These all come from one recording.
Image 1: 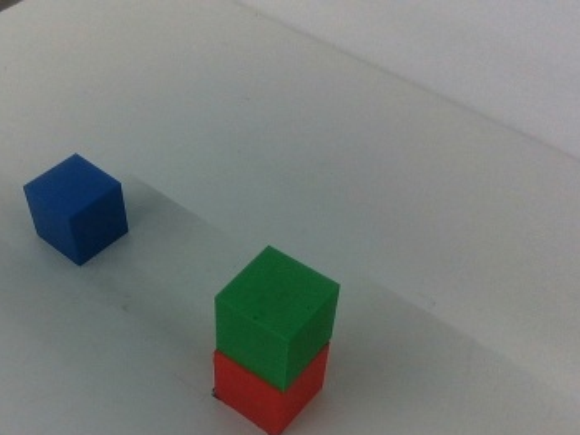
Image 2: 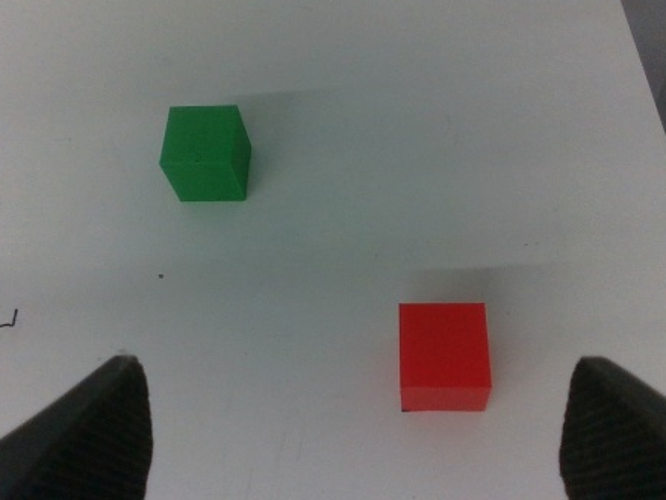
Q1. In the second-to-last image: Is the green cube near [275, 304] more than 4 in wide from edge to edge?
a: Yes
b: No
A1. b: No

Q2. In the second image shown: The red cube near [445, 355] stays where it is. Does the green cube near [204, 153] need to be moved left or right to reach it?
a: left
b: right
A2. b: right

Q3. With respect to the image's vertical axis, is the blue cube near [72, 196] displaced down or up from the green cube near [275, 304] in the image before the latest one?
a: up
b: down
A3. a: up

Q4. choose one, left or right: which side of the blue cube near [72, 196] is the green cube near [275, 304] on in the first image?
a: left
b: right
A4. b: right

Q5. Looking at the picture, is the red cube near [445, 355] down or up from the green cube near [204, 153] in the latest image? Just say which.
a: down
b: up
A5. a: down

